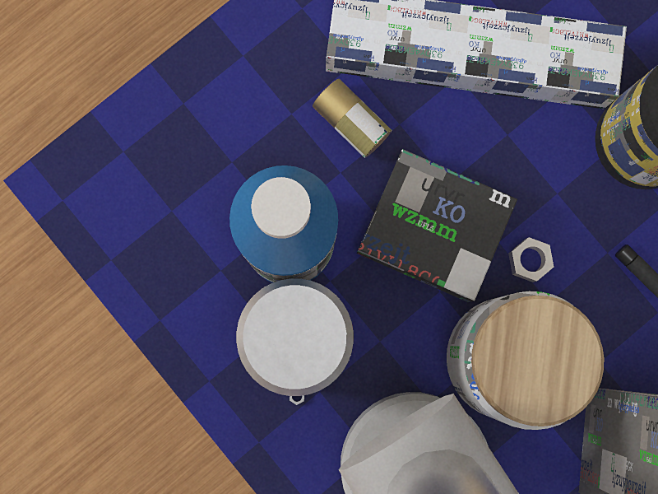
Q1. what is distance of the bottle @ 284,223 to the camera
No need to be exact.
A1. 551 millimetres.

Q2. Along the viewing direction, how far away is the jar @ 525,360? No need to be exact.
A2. 620 millimetres.

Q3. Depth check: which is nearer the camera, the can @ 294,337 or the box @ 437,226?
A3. The can.

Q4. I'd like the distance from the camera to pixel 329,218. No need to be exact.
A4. 597 millimetres.

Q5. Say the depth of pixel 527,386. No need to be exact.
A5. 618 millimetres.

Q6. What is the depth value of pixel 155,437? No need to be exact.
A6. 1446 millimetres.

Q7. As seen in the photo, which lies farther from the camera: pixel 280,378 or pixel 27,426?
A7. Pixel 27,426.

